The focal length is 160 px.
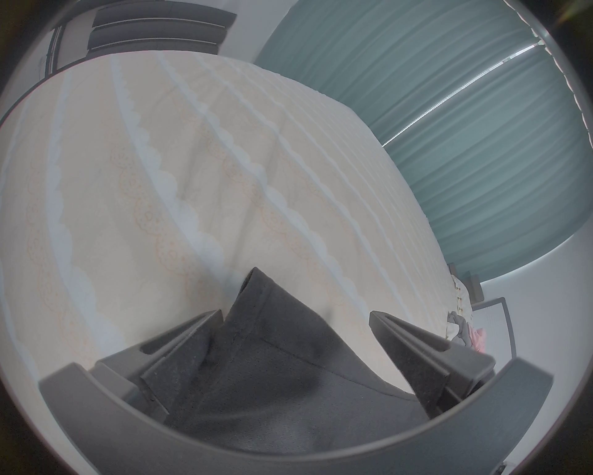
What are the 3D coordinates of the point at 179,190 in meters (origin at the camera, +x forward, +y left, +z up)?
(0.092, 0.078, 0.031)

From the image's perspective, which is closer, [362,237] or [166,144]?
[166,144]

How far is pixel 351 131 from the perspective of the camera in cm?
46.4

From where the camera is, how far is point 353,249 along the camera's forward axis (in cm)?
18.3

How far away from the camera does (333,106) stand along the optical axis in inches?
20.68

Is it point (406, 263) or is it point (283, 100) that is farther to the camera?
point (406, 263)

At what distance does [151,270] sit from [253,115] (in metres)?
0.209

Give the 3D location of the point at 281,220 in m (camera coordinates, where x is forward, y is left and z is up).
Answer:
(0.135, 0.012, 0.014)

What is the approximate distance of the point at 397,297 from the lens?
0.214 meters

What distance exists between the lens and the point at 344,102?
104.5 cm

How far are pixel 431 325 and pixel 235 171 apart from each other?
1.663 ft

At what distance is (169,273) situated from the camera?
0.240ft

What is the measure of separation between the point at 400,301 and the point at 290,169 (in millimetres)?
251

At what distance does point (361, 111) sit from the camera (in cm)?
102.0

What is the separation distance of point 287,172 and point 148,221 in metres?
0.135

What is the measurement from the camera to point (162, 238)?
76 millimetres

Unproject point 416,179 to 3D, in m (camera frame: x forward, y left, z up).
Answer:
(1.070, -0.983, 0.472)

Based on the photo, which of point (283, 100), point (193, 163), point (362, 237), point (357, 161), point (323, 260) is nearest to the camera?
point (193, 163)

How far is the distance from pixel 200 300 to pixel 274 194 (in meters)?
0.102

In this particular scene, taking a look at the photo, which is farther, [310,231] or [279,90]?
[279,90]

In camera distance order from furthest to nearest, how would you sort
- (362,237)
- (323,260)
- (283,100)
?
(283,100) > (362,237) > (323,260)

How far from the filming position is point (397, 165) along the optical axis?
1101 mm

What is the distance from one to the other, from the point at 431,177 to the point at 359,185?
49.78 inches
